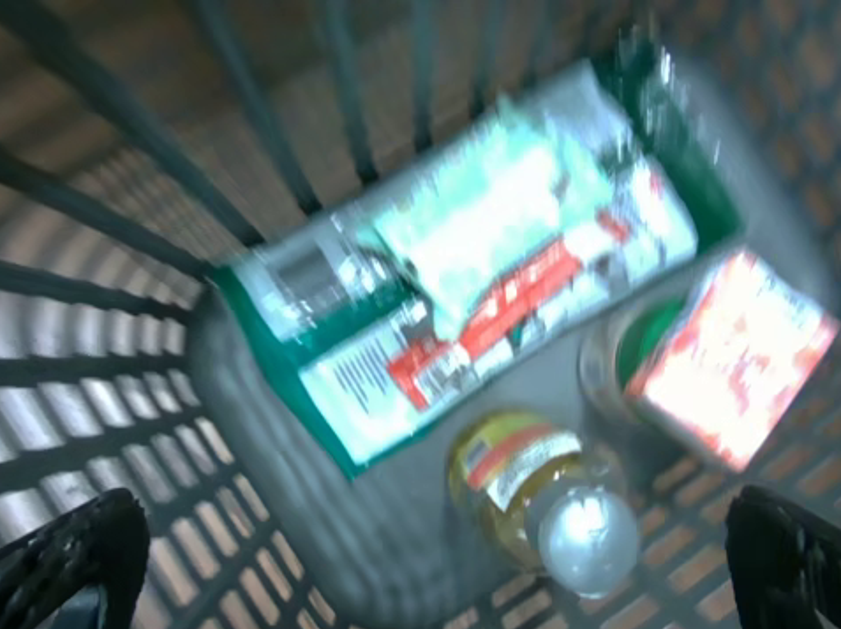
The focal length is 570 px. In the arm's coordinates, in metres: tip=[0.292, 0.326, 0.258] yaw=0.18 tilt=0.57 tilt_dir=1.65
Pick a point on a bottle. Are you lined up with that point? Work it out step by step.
Bottle: pixel (538, 483)
Spot straight below the gripper: (411, 424)
Gap right in the image ≈ 0.041 m
Gap up in the image ≈ -0.010 m
Image right, in the arm's axes = (cos(yaw), sin(yaw)) = (cos(0.18), sin(0.18)) = (0.984, 0.179)
Image up, in the arm's axes = (-sin(yaw), cos(yaw)) = (-0.179, 0.984)
Move = gap right · image right + gap up · image up = 0.041 · (0.984, 0.179) + (-0.010) · (-0.179, 0.984) = (0.042, -0.003) m
Goal = tip + move = (0.292, 0.326) + (0.042, -0.003) = (0.334, 0.323) m
Length of the move = √(0.042² + (-0.003)²) = 0.042 m
Lined up (within 0.02 m)? 0.042 ≥ 0.02, so no
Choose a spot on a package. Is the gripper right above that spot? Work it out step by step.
Package: pixel (739, 353)
Spot straight below the gripper: (411, 424)
Gap right in the image ≈ 0.132 m
Gap up in the image ≈ 0.036 m
Image right, in the arm's axes = (cos(yaw), sin(yaw)) = (cos(0.18), sin(0.18)) = (0.984, 0.179)
Image up, in the arm's axes = (-sin(yaw), cos(yaw)) = (-0.179, 0.984)
Move = gap right · image right + gap up · image up = 0.132 · (0.984, 0.179) + 0.036 · (-0.179, 0.984) = (0.123, 0.059) m
Goal = tip + move = (0.292, 0.326) + (0.123, 0.059) = (0.415, 0.385) m
Length of the move = √(0.123² + 0.059²) = 0.136 m
Lined up (within 0.02 m)? 0.136 ≥ 0.02, so no
